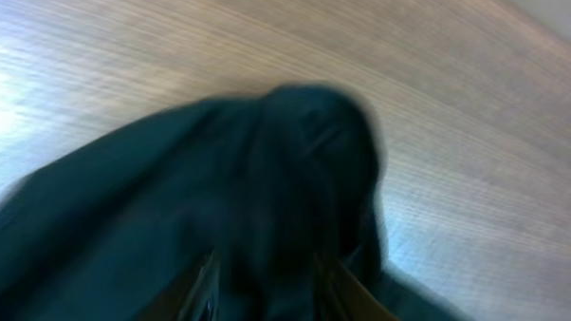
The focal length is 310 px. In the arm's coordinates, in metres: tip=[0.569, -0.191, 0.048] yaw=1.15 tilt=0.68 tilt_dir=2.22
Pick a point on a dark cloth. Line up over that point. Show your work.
Dark cloth: at (241, 177)
Going straight down, the gripper lands at: (226, 237)
Error right in the image ~ 0.006 m
Error up in the image ~ 0.028 m
Image right, in the arm's axes = (cos(yaw), sin(yaw)) = (cos(1.15), sin(1.15)) = (0.408, 0.913)
Image up, in the arm's axes = (-sin(yaw), cos(yaw)) = (-0.913, 0.408)
Move = error right * image right + error up * image up = 0.006 * (0.408, 0.913) + 0.028 * (-0.913, 0.408) = (-0.023, 0.017) m
Target = tip + move = (0.569, -0.191) + (-0.023, 0.017) = (0.546, -0.174) m
Length of the move = sqrt((-0.023)**2 + 0.017**2) = 0.029 m
Lined up to begin with (within 0.02 m)? 0.029 >= 0.02, so no
